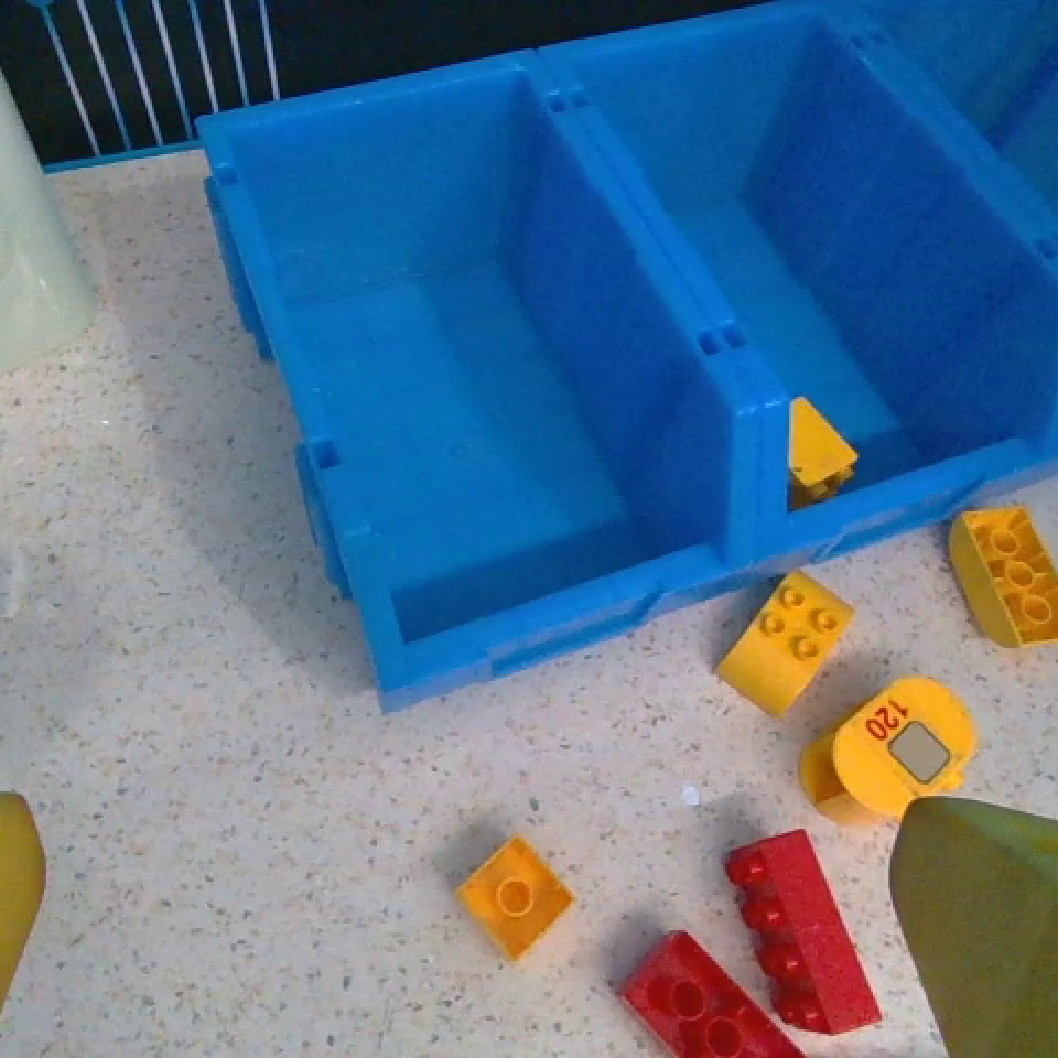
<question>Tell me the width of the yellow brick located at 516,893 in the real world. Report lengths in millimetres.</question>
<answer>About 31 mm.</answer>
<question>Depth comparison between the yellow brick located at 516,893 and the blue tray located at 545,285: which is farther?</question>
<answer>The blue tray.</answer>
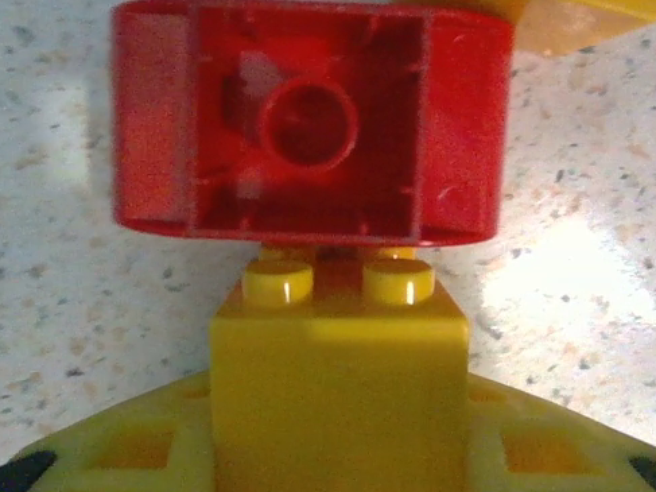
<question>Tell me the width of the red lego located at 279,120 in the real world. Report lengths in millimetres.</question>
<answer>About 31 mm.</answer>
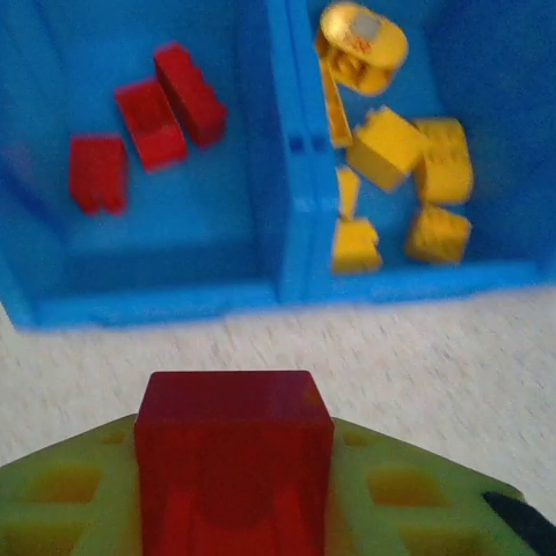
<question>Tell me the width of the long red lego located at 148,115 in the real world. Report lengths in millimetres.</question>
<answer>About 31 mm.</answer>
